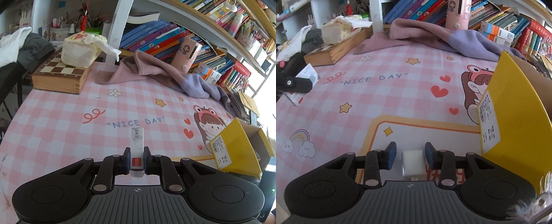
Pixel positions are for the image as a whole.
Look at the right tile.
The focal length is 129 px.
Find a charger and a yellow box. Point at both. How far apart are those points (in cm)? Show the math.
Charger: pixel (413, 163), depth ≈ 12.7 cm
Yellow box: pixel (517, 121), depth ≈ 9.1 cm
Offset across the image ≈ 11.0 cm
Depth offset = 12.7 - 9.1 = 3.6 cm
Straight-line distance = √(offset across the image² + depth offset²) = √(11.0² + 3.6²) = 11.6 cm
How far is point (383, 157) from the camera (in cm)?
9.6
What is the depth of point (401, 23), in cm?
34.0
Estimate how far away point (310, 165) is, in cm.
14.2
